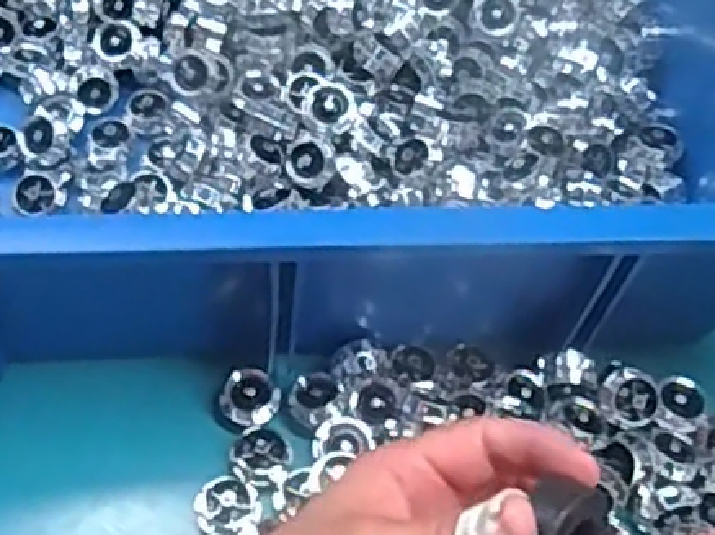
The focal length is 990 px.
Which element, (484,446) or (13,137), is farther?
(13,137)

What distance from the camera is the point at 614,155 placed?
508mm

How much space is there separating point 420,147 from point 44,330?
0.628 ft

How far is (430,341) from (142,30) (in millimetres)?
223

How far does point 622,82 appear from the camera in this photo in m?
0.506

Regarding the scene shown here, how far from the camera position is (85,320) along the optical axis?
425mm

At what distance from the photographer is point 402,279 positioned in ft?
1.456

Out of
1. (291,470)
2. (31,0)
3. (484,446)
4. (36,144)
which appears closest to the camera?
(484,446)

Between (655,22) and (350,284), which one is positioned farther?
(655,22)

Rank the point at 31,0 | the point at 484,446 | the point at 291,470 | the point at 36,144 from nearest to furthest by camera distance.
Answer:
1. the point at 484,446
2. the point at 291,470
3. the point at 36,144
4. the point at 31,0

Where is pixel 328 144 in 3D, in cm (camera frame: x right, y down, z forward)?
(-1.4, -5.9, 46.9)

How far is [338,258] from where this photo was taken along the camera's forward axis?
1.417 ft

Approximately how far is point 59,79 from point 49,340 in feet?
0.478

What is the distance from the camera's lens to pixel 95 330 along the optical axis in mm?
433

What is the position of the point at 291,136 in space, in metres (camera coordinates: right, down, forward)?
(-0.032, -0.063, 0.470)

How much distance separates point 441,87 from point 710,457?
22.1 cm

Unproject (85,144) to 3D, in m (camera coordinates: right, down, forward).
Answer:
(-0.134, -0.061, 0.476)

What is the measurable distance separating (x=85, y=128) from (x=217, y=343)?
0.424 feet

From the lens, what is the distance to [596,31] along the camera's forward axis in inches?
20.45

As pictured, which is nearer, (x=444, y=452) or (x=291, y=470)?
(x=444, y=452)

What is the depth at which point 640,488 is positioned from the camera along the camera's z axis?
40.7 centimetres

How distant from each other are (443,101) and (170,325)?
182 millimetres

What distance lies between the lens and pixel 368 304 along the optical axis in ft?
1.444
